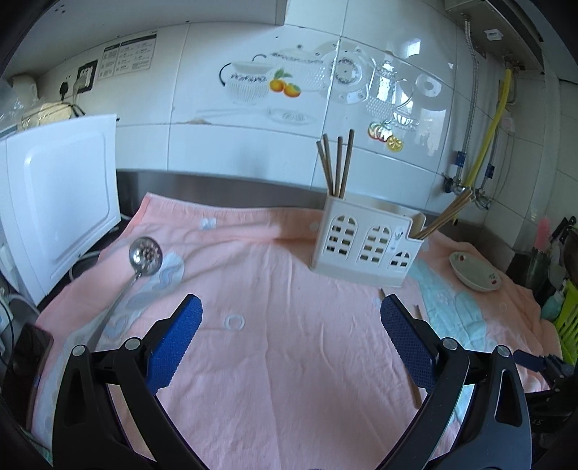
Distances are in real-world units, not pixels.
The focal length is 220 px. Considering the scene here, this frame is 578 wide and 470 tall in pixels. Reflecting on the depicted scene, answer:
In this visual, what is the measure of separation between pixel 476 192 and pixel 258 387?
0.726m

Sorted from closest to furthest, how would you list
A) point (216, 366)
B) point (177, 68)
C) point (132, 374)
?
point (132, 374) → point (216, 366) → point (177, 68)

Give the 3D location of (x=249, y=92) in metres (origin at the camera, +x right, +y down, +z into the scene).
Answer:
(-0.086, -0.285, 0.377)

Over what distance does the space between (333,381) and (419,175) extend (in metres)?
0.507

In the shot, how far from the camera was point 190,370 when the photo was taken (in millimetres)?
189

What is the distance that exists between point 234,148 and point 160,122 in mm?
189

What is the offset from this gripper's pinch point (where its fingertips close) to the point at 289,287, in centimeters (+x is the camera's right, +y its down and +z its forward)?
(-0.2, 5.1, 21.9)

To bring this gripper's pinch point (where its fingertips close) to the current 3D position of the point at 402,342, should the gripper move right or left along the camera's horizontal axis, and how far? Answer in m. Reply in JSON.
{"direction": "right", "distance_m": 0.050}

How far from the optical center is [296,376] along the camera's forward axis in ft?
0.695

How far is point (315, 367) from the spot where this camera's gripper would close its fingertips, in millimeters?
157

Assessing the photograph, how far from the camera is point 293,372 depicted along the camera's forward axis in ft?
0.709

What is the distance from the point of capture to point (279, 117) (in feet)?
1.343

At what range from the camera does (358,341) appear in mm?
270

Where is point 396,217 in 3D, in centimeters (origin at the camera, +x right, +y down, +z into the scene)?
(17.0, -2.6, 33.2)

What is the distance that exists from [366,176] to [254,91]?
1.017 ft

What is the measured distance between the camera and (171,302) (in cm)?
25.8

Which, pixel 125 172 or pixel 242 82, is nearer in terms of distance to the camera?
pixel 242 82

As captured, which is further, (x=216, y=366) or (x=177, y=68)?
(x=177, y=68)

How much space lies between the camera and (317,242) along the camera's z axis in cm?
38.7

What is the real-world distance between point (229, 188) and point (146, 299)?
27.9 cm

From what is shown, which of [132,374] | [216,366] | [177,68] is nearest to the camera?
[132,374]

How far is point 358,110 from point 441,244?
1.408 feet

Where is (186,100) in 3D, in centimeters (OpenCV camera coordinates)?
(-22.0, -27.9, 36.8)

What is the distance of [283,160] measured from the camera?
45.4 cm

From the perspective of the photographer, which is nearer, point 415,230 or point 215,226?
point 415,230

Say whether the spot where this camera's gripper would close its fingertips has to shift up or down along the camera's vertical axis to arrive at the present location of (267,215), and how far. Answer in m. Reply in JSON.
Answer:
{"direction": "up", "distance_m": 0.072}

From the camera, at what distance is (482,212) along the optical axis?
1.826 feet
